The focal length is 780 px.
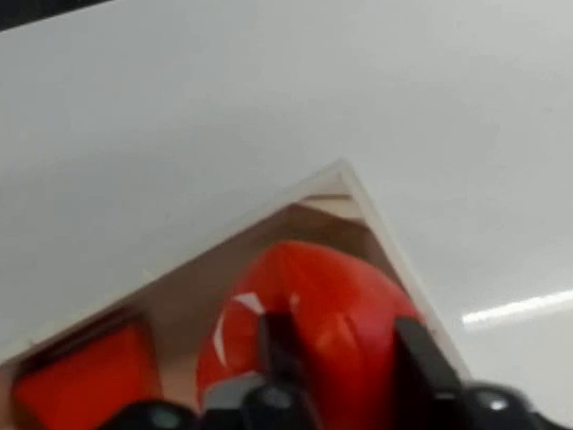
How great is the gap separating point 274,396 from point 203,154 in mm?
160

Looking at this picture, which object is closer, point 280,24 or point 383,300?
point 383,300

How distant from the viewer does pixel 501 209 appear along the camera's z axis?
27.6cm

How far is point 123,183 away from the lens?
272mm

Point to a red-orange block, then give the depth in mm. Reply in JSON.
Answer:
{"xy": [91, 381], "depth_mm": 221}

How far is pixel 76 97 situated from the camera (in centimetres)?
27.5

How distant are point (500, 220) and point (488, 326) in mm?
36

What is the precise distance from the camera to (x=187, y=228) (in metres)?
0.271

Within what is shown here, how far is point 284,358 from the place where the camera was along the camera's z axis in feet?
0.479

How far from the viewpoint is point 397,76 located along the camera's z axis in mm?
280

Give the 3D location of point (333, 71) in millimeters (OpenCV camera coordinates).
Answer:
(15, -50, 279)

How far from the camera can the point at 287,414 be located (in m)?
0.121

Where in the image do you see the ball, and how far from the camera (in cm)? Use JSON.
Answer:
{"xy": [334, 309], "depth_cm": 15.9}

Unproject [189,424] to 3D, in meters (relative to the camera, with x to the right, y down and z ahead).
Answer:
(-0.015, 0.031, 0.114)

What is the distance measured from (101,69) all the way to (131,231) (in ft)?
0.194

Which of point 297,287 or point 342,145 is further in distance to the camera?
point 342,145

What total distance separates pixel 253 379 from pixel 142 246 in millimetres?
132

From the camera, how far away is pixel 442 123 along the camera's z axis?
0.914 feet

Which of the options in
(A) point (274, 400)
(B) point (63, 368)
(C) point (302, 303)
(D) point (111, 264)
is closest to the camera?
(A) point (274, 400)
